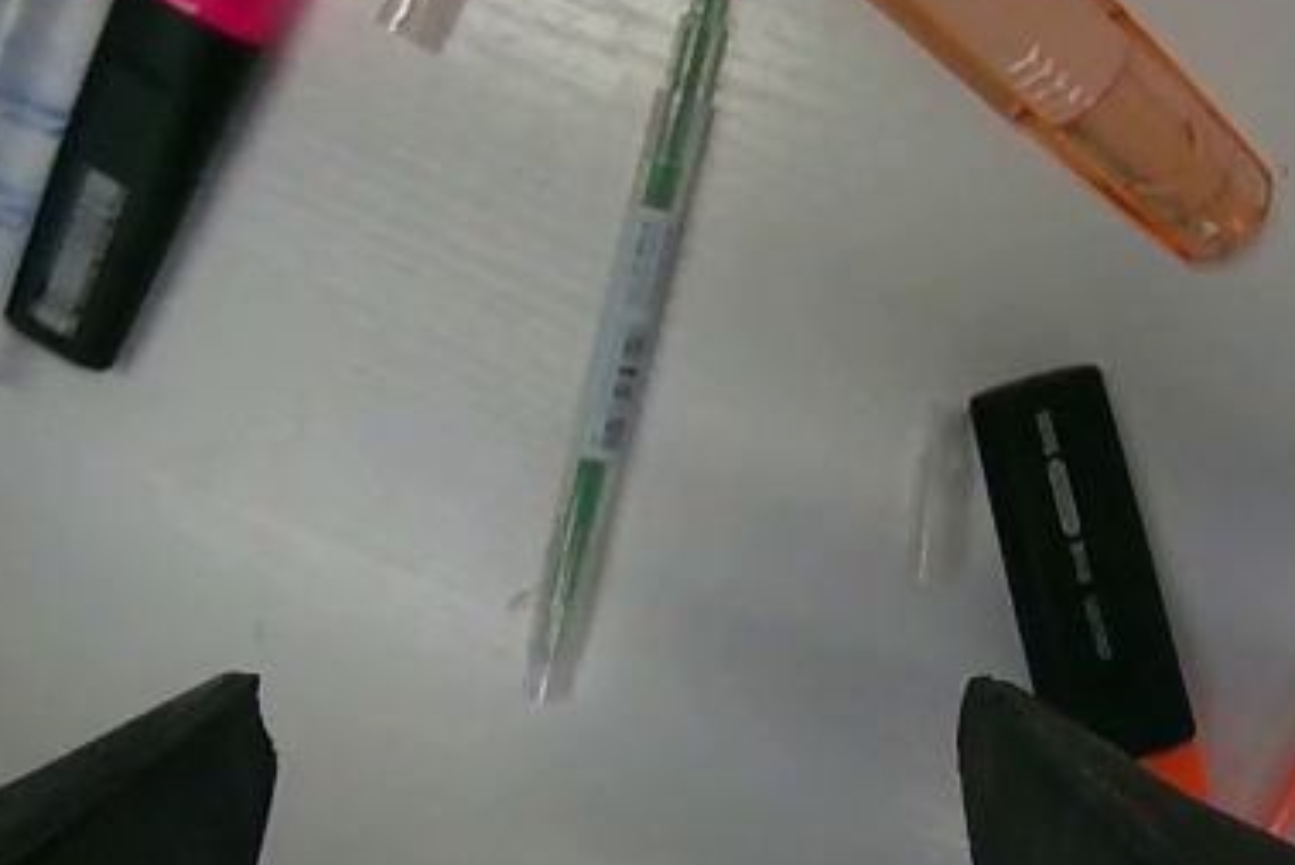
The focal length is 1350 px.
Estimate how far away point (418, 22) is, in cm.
24.8
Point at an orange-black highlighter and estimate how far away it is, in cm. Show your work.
Location: (1098, 644)
Edge pixels: (1016, 610), (1155, 576)
Span in the image = sqrt((1155 - 1016)^2 + (610 - 576)^2) = 143 px
Real span ≈ 2.6 cm
Depth = focal length * real span / span in the image = 1350 * 2.6 / 143 = 24.5 cm
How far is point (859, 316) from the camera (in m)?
0.250
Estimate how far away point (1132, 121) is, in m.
0.225
